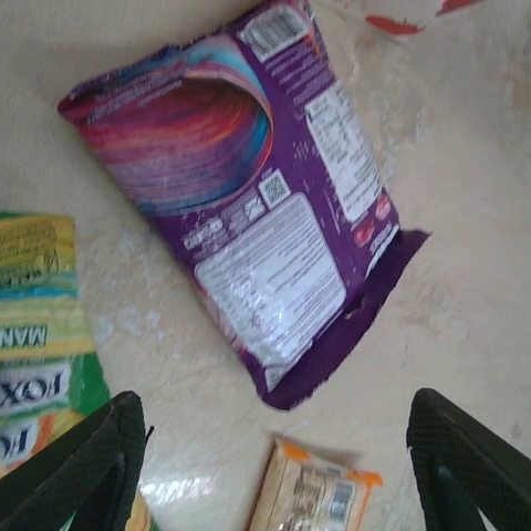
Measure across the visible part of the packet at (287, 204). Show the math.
True size ≈ 15.5 cm
Endpoints: (175, 46), (371, 323)
Apparent size = sqrt((371 - 175)^2 + (323 - 46)^2) = 339 px
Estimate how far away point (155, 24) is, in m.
0.177
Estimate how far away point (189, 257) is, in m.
0.168
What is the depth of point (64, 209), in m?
0.157
